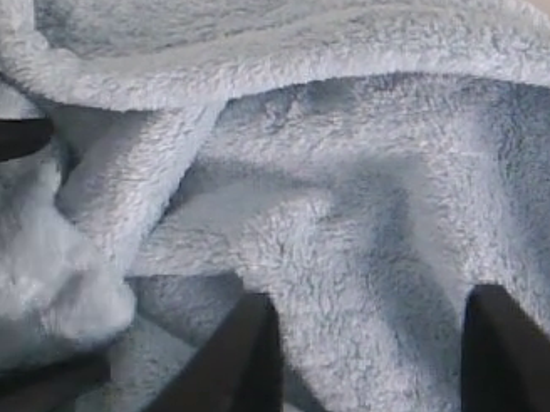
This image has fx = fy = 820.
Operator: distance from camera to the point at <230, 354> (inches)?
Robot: Roughly 3.9 inches from the viewpoint.
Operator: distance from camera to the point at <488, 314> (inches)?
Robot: Roughly 4.1 inches from the viewpoint.
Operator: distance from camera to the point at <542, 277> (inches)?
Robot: Roughly 7.9 inches from the viewpoint.
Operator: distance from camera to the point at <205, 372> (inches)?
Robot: Roughly 3.7 inches from the viewpoint.
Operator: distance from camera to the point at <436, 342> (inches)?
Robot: Roughly 8.1 inches from the viewpoint.
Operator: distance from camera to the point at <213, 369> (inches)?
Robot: Roughly 3.7 inches from the viewpoint.
